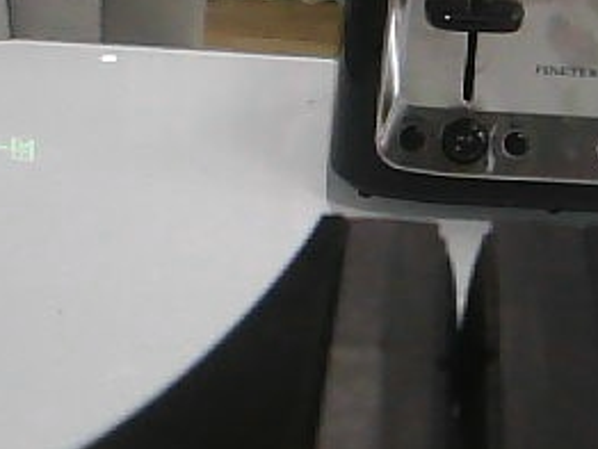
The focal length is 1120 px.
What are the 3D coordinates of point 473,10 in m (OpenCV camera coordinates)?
(0.096, -0.118, 0.610)

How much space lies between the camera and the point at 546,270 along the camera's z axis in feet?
0.346

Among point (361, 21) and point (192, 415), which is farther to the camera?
point (361, 21)

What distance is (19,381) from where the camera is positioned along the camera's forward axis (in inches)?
19.74

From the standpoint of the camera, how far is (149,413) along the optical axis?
85 mm

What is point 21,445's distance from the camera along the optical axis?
18.22 inches

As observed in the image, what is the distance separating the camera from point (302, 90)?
861mm

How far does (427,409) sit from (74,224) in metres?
0.566

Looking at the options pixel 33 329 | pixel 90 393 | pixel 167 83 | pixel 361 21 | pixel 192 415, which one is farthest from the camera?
pixel 167 83

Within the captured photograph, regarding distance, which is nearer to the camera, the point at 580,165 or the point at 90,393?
the point at 90,393

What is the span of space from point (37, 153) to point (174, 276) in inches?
7.57

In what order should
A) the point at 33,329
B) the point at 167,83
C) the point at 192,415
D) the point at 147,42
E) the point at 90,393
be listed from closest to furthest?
the point at 192,415, the point at 90,393, the point at 33,329, the point at 167,83, the point at 147,42

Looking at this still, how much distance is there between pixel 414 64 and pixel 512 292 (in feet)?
1.769

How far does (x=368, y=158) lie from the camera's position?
65.4 centimetres

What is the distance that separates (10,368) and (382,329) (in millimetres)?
433

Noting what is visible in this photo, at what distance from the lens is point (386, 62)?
0.630 meters

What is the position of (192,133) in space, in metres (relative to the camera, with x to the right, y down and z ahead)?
(-0.071, -0.062, 0.770)

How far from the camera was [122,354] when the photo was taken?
520 millimetres

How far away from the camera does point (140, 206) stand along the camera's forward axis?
0.662 meters

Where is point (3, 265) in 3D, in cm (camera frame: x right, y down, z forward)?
(-14.4, 1.8, 59.6)

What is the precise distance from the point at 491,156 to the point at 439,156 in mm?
30

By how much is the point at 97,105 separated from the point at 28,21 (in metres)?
0.828

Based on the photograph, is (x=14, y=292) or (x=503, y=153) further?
(x=503, y=153)
